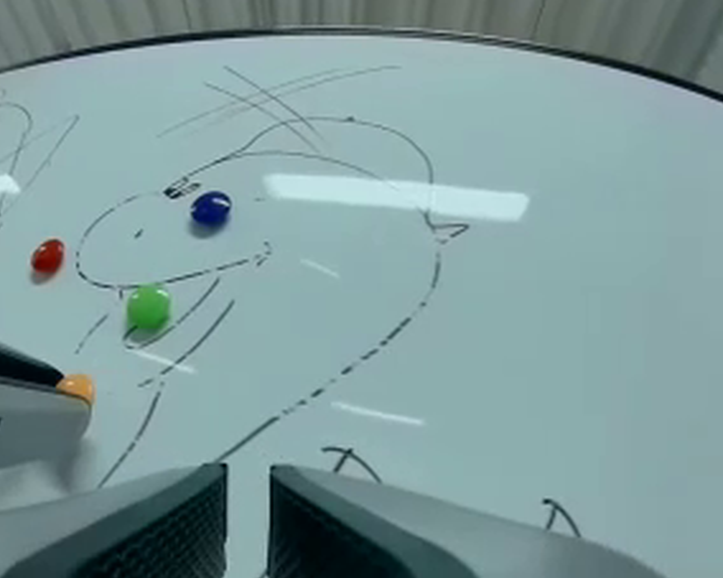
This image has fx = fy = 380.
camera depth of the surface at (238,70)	14.0in
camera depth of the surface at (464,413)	7.4in
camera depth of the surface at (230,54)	14.9in
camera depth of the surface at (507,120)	12.2in
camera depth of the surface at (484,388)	7.7in
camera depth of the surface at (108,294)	8.3in
